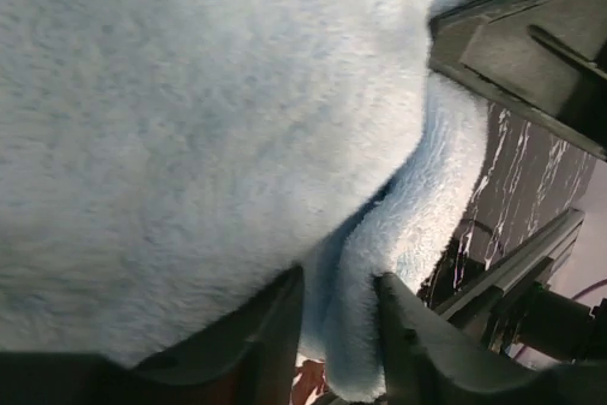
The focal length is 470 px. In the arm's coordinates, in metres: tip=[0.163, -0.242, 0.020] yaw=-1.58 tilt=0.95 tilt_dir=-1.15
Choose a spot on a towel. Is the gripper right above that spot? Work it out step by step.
Towel: at (358, 327)
Where the gripper would land: (335, 282)
Error right in the image ≈ -0.007 m (measured parallel to the ground, though from here the point appears right of the landing spot)
Error up in the image ≈ -0.006 m
Image right, in the arm's axes = (cos(yaw), sin(yaw)) = (cos(-1.58), sin(-1.58)) = (-0.009, -1.000)
Image up, in the arm's axes = (-sin(yaw), cos(yaw)) = (1.000, -0.009)
Move = error right × image right + error up × image up = -0.007 × (-0.009, -1.000) + (-0.006) × (1.000, -0.009) = (-0.006, 0.007) m
New position = tip + move = (0.163, -0.242) + (-0.006, 0.007) = (0.157, -0.235) m
Length of the move = √((-0.006)² + 0.007²) = 0.009 m
Lined up (within 0.02 m)? 0.009 < 0.02, so yes
